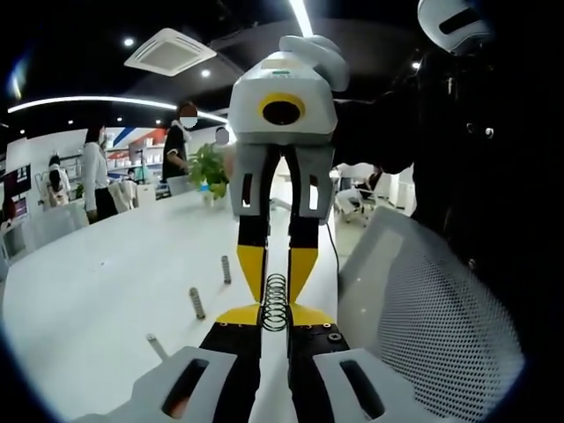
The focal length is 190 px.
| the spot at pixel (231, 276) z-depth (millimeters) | 368 |
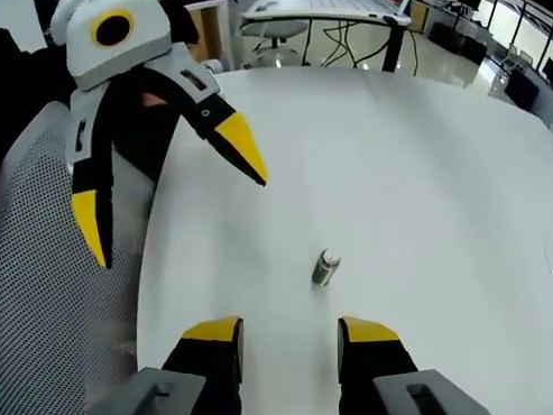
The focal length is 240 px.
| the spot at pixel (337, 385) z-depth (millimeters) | 152 |
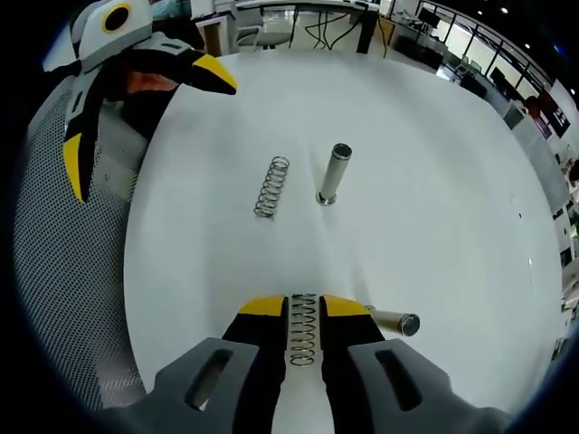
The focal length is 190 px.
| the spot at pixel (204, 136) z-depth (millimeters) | 185 |
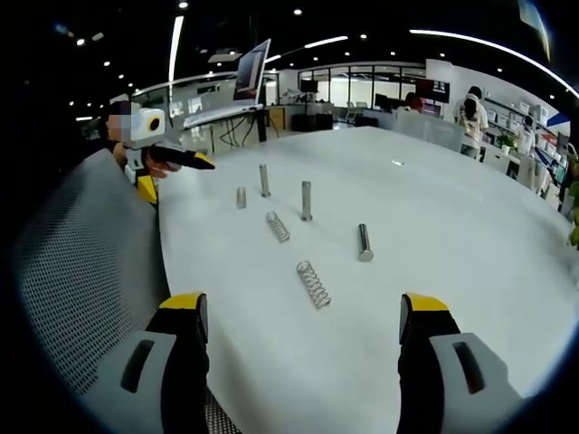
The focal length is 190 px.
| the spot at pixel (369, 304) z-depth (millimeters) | 160 |
